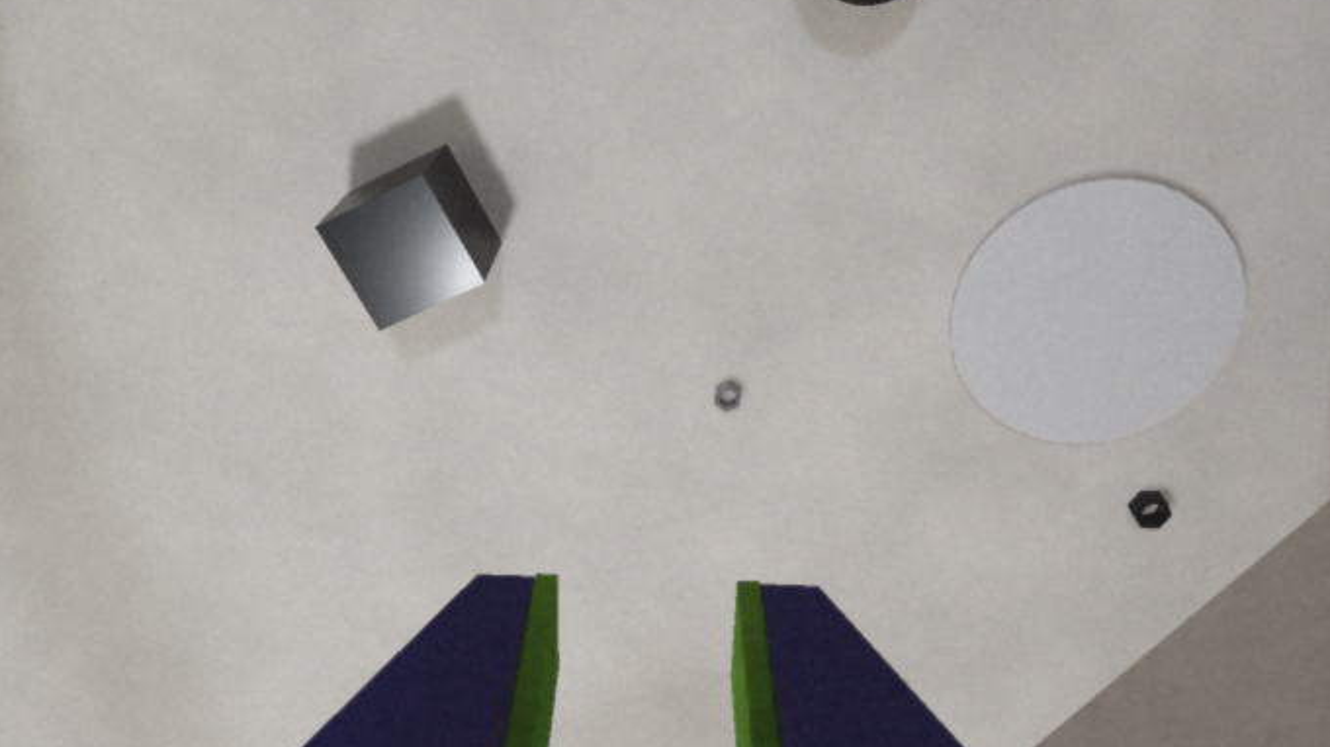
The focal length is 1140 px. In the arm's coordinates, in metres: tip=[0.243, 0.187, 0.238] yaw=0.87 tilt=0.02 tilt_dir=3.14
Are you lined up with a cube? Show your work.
Cube: pixel (411, 237)
Spot straight below the gripper: (672, 44)
Offset right in the picture ≈ -0.084 m
Offset up in the picture ≈ -0.057 m
Picture right, in the arm's axes = (cos(yaw), sin(yaw)) = (cos(0.87), sin(0.87)) = (0.645, 0.764)
Picture up, in the arm's axes = (-sin(yaw), cos(yaw)) = (-0.764, 0.645)
Move = offset right × picture right + offset up × picture up = -0.084 × (0.645, 0.764) + (-0.057) × (-0.764, 0.645) = (-0.011, -0.101) m
Target = tip + move = (0.243, 0.187) + (-0.011, -0.101) = (0.232, 0.086) m
Distance to move = √((-0.011)² + (-0.101)²) = 0.102 m
Lined up (within 0.02 m)? 0.102 ≥ 0.02, so no
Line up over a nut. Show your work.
Nut: pixel (726, 403)
Spot straight below the gripper: (672, 44)
Offset right in the picture ≈ 0.023 m
Offset up in the picture ≈ -0.133 m
Picture right, in the arm's axes = (cos(yaw), sin(yaw)) = (cos(0.87), sin(0.87)) = (0.645, 0.764)
Picture up, in the arm's axes = (-sin(yaw), cos(yaw)) = (-0.764, 0.645)
Move = offset right × picture right + offset up × picture up = 0.023 × (0.645, 0.764) + (-0.133) × (-0.764, 0.645) = (0.116, -0.068) m
Target = tip + move = (0.243, 0.187) + (0.116, -0.068) = (0.359, 0.119) m
Distance to move = √(0.116² + (-0.068)²) = 0.134 m
Already lined up (within 0.02 m)? 0.134 ≥ 0.02, so no
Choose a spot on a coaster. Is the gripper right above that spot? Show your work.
Coaster: pixel (1096, 309)
Spot straight below the gripper: (672, 44)
Offset right in the picture ≈ 0.154 m
Offset up in the picture ≈ -0.090 m
Picture right, in the arm's axes = (cos(yaw), sin(yaw)) = (cos(0.87), sin(0.87)) = (0.645, 0.764)
Picture up, in the arm's axes = (-sin(yaw), cos(yaw)) = (-0.764, 0.645)
Move = offset right × picture right + offset up × picture up = 0.154 × (0.645, 0.764) + (-0.090) × (-0.764, 0.645) = (0.168, 0.060) m
Target = tip + move = (0.243, 0.187) + (0.168, 0.060) = (0.411, 0.247) m
Distance to move = √(0.168² + 0.060²) = 0.178 m
Lined up (within 0.02 m)? 0.178 ≥ 0.02, so no
